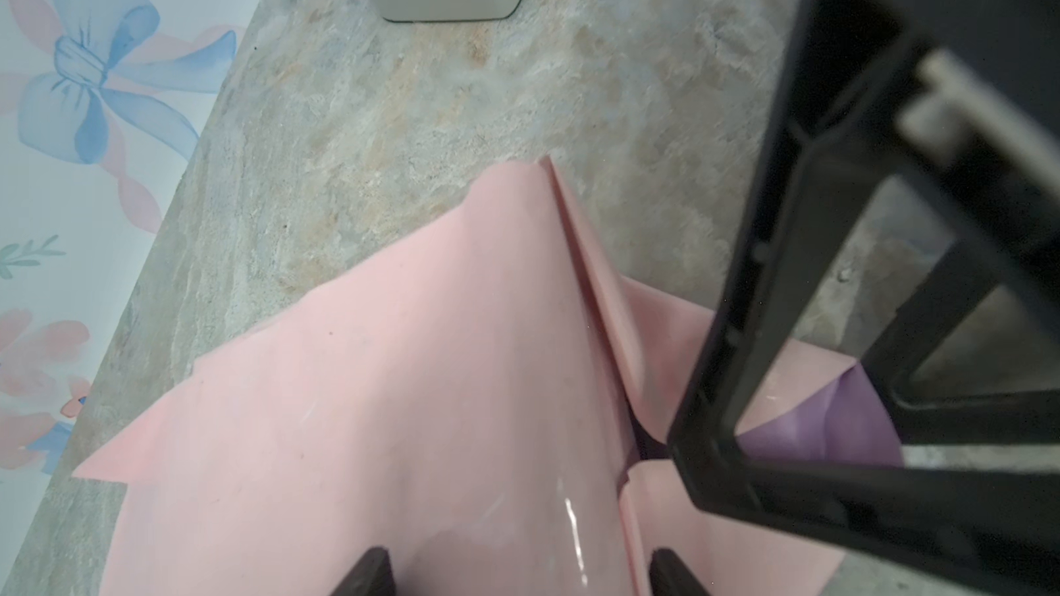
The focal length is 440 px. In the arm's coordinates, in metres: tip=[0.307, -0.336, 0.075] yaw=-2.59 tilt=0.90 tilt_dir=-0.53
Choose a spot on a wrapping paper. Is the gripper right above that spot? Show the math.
Wrapping paper: at (413, 420)
Where the gripper would land: (526, 564)
Gap right in the picture ≈ -0.029 m
Gap up in the picture ≈ 0.029 m
Picture right, in the arm's axes = (cos(yaw), sin(yaw)) = (cos(-2.59), sin(-2.59)) = (-0.852, -0.524)
Picture up, in the arm's axes = (-sin(yaw), cos(yaw)) = (0.524, -0.852)
Move = gap right * picture right + gap up * picture up = -0.029 * (-0.852, -0.524) + 0.029 * (0.524, -0.852) = (0.040, -0.010) m
New position = tip + move = (0.307, -0.336) + (0.040, -0.010) = (0.347, -0.346) m
Length of the move = sqrt(0.040^2 + (-0.010)^2) = 0.041 m
Lined up (within 0.02 m)? 0.041 >= 0.02, so no
